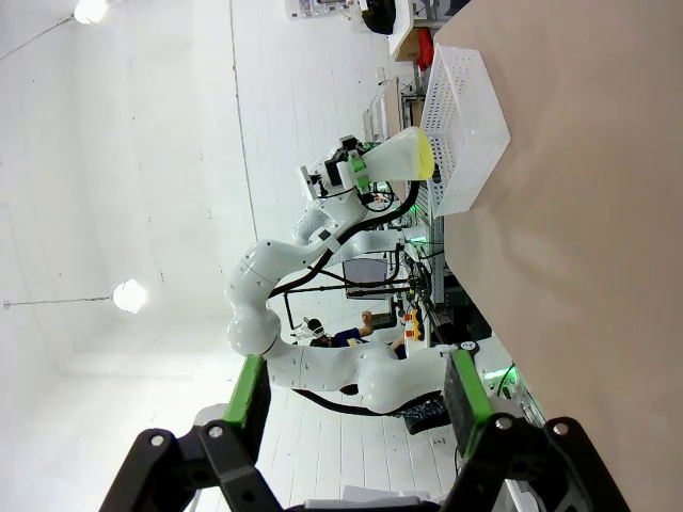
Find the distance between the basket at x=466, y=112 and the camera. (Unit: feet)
Approximately 2 ft

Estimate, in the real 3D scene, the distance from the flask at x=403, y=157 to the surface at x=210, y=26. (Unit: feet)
Approximately 13 ft

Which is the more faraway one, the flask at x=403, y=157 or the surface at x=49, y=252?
The surface at x=49, y=252

